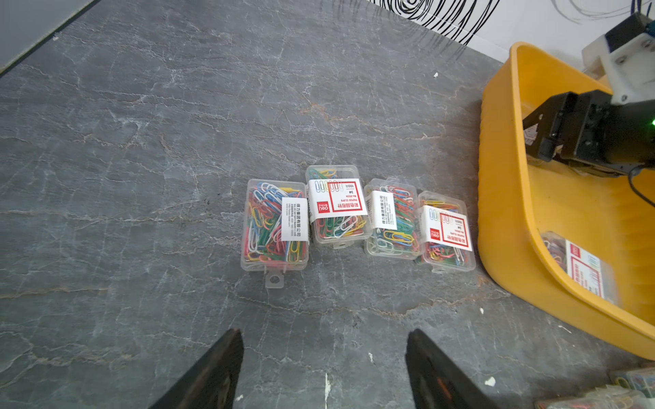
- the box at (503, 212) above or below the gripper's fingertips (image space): Above.
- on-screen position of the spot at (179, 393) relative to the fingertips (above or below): Below.
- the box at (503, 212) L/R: Right.
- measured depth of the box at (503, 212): 21.7 cm.
